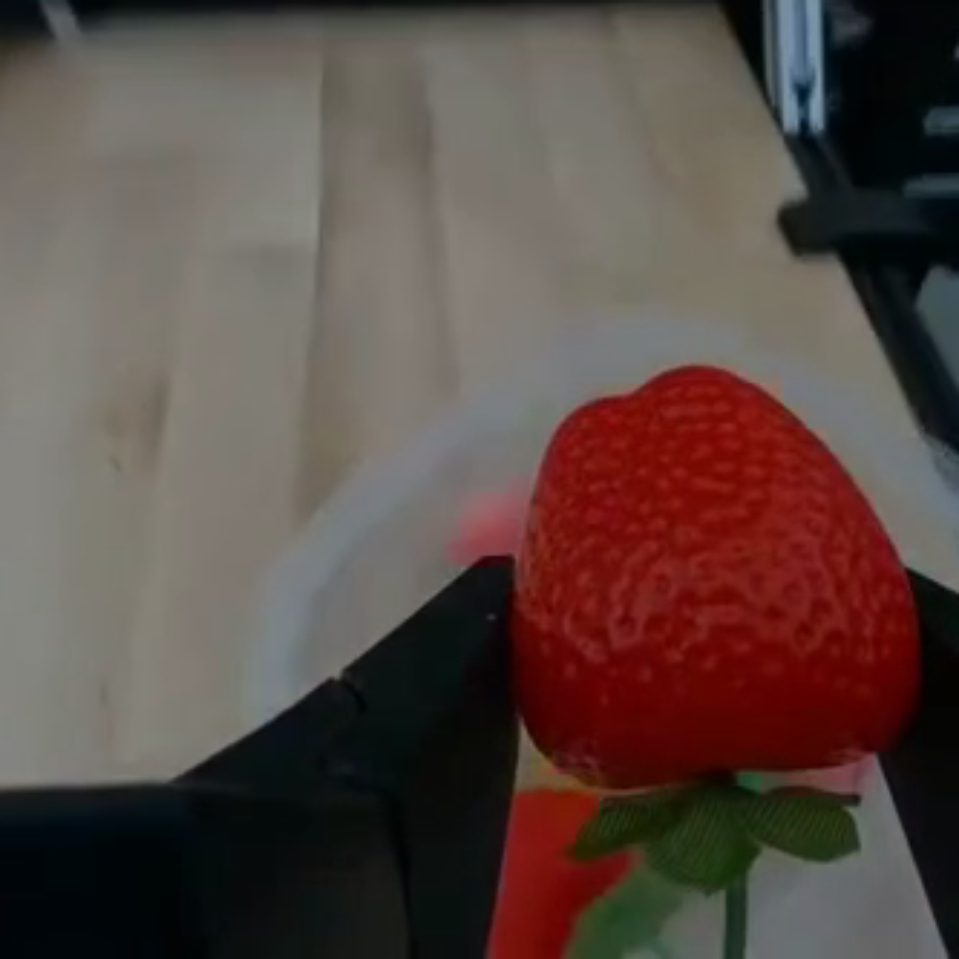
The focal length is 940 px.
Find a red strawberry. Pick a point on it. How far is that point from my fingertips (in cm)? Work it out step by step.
Where the fingertips would meet: pixel (692, 612), depth ≈ 11.0 cm
Red strawberry: pixel (718, 623), depth ≈ 7.8 cm
Ahead = object depth − fingertip depth = 7.8 − 11.0 = -3.2 cm
Right of the fingertips ≈ -0.1 cm
Down from the fingertips ≈ -0.5 cm
Total distance = √(ahead² + right² + down²) = √((-3.2)² + (-0.1)² + (-0.5)²) = 3.2 cm
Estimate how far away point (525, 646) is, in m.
0.087
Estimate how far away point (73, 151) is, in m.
0.379
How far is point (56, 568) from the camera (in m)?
0.263
